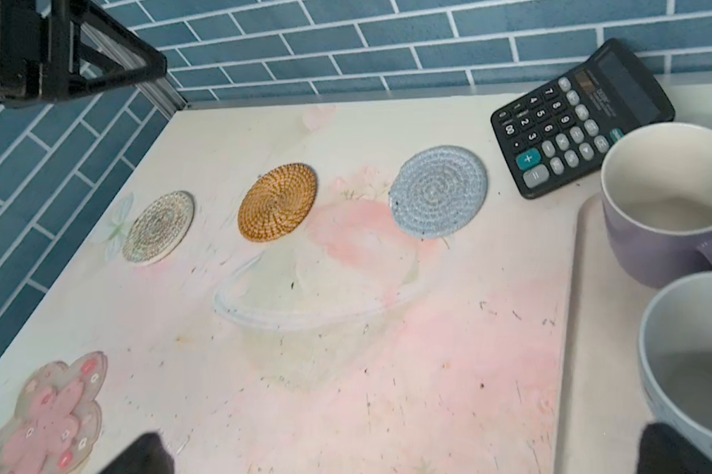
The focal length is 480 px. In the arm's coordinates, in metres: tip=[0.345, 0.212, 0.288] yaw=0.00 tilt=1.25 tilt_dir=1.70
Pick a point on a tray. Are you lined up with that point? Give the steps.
Tray: at (588, 396)
Going straight down, the gripper lands: below the image
Gap right in the image ≈ 0.043 m
Gap up in the image ≈ 0.101 m
Image right, in the arm's axes = (cos(yaw), sin(yaw)) = (cos(0.00), sin(0.00)) = (1.000, 0.000)
Image up, in the arm's axes = (-sin(yaw), cos(yaw)) = (0.000, 1.000)
Move = gap right * image right + gap up * image up = 0.043 * (1.000, 0.000) + 0.101 * (0.000, 1.000) = (0.043, 0.101) m
New position = tip + move = (0.345, 0.212) + (0.043, 0.101) = (0.388, 0.313) m
Distance to move = sqrt(0.043^2 + 0.101^2) = 0.110 m
Lined up (within 0.02 m)? 0.110 >= 0.02, so no
